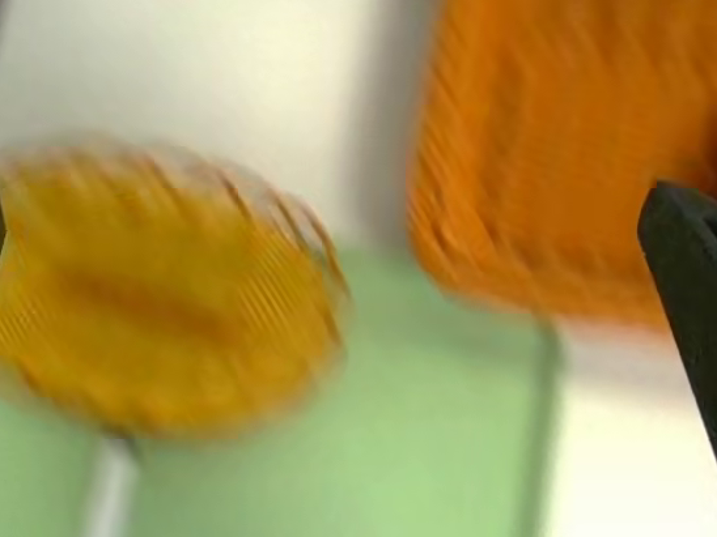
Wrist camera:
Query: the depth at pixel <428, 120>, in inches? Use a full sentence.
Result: Pixel <428, 120> lies at roughly 13.8 in from the camera.
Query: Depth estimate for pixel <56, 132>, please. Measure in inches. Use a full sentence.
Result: Relative to the camera, pixel <56, 132> sits at a depth of 16.8 in.
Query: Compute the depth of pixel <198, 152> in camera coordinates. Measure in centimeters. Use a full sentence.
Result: The distance from the camera to pixel <198, 152> is 42.6 cm.
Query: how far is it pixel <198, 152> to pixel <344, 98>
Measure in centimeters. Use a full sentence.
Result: Pixel <344, 98> lies at a distance from pixel <198, 152> of about 8.1 cm.
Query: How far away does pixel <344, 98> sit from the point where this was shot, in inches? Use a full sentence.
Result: Pixel <344, 98> has a depth from the camera of 17.3 in.
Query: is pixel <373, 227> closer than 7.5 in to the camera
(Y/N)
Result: N.
